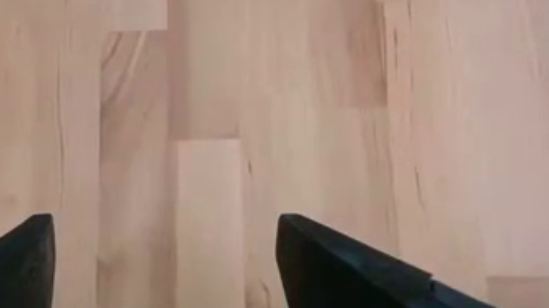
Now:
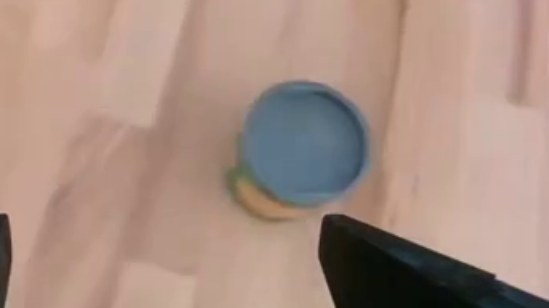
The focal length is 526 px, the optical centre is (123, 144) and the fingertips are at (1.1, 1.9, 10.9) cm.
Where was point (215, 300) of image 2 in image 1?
[262, 151]
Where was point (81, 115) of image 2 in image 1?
[103, 37]
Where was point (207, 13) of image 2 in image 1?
out of view
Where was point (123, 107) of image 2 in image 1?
[137, 18]
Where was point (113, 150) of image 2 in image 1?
[139, 57]
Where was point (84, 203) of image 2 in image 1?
[127, 109]
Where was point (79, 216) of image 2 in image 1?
[127, 120]
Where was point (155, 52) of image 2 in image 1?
out of view
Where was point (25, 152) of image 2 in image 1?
[65, 84]
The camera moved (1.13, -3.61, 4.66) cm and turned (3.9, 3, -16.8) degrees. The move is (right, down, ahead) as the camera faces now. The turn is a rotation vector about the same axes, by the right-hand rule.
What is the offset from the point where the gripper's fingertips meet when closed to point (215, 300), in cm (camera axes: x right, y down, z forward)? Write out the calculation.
Same point in image 1: (262, 151)
Lens distortion: small
Corrected for the turn = (262, 151) rotated by (-3.9, -3, 16.8) degrees = (221, 222)
Disparity in y = 222 − 300 = -78 px
Pixels from centre = 222 − 144 = 78 px
Depth = (focal length × move down − pixels from centre × move ahead) / disparity = (526 × (-3.61) − 78 × 4.66) / (-78) = (-1898.86 − 363.48) / (-78) = -2262.34 / (-78) = 29.0 cm
Right of the camera = (x − centre x) × depth / focal length = (215 − 123) × 29.0 / 526 = 5.1 cm
Down from the camera = (y − centre y) × depth / focal length = (300 − 144) × 29.0 / 526 = 8.6 cm
From the fingertips = (right, down, depth) − fingertips = (5.1, 8.6, 29.0) − (1.1, 1.9, 10.9) = (4.0, 6.7, 18.1) cm
Would the fingertips close on that exact spot? no
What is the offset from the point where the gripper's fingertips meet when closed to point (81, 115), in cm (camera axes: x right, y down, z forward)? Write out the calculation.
Same point in image 1: (103, 37)
Lens distortion: small
Corrected for the turn = (103, 37) rotated by (-3.9, -3, 16.8) degrees = (102, 68)
Disparity in y = 68 − 115 = -47 px
Pixels from centre = 68 − 144 = -76 px
Depth = (focal length × move down − pixels from centre × move ahead) / disparity = (526 × (-3.61) − (-76) × 4.66) / (-47) = (-1898.86 − (-354.16)) / (-47) = -1544.7 / (-47) = 32.9 cm
Right of the camera = (x − centre x) × depth / focal length = (81 − 123) × 32.9 / 526 = -2.6 cm
Down from the camera = (y − centre y) × depth / focal length = (115 − 144) × 32.9 / 526 = -1.8 cm
From the fingertips = (right, down, depth) − fingertips = (-2.6, -1.8, 32.9) − (1.1, 1.9, 10.9) = (-3.7, -3.7, 22.0) cm
Would the fingertips close on that exact spot? no
